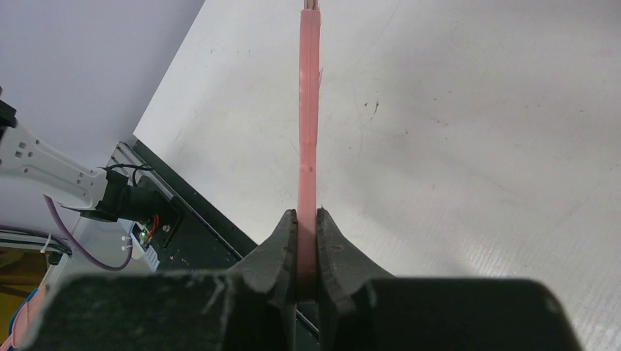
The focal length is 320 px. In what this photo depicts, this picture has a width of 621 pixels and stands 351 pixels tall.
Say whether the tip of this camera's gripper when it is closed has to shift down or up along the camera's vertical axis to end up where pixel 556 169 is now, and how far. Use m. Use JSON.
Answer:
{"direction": "up", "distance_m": 0.026}

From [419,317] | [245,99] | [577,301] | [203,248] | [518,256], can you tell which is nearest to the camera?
[419,317]

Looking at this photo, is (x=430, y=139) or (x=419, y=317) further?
(x=430, y=139)

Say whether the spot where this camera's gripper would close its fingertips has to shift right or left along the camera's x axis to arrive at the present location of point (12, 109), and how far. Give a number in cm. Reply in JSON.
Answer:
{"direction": "left", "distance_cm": 30.3}

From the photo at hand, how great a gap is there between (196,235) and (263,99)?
253 millimetres

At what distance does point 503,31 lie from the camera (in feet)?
1.088

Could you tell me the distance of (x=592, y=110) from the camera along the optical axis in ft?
0.877

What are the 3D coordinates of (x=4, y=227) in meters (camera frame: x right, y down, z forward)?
(-0.704, 0.112, 0.721)

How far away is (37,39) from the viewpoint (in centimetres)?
63.7

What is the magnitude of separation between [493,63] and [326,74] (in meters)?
0.218

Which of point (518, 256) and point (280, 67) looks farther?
point (280, 67)

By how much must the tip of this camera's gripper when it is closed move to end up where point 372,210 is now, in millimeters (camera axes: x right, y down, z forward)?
(70, 19, 205)

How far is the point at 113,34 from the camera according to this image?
28.33 inches

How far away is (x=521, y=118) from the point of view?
0.972ft

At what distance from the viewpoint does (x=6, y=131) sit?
31.8 cm

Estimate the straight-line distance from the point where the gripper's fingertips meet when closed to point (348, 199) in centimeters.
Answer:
23.1

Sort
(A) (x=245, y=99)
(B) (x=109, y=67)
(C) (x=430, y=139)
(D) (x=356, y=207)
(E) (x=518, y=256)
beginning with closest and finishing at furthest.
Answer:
(E) (x=518, y=256) → (C) (x=430, y=139) → (D) (x=356, y=207) → (A) (x=245, y=99) → (B) (x=109, y=67)

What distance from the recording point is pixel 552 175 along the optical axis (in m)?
0.269

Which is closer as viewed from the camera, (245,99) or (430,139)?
(430,139)

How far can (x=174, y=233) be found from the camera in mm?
554

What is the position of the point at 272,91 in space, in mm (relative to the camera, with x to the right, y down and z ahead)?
(-63, -144, 521)

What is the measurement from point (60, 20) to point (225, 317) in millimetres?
873

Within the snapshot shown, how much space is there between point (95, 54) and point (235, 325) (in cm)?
88.5

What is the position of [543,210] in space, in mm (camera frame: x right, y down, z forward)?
(196, 27, 265)

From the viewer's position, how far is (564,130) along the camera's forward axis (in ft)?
0.898

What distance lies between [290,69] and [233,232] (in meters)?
0.275

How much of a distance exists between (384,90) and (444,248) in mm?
205
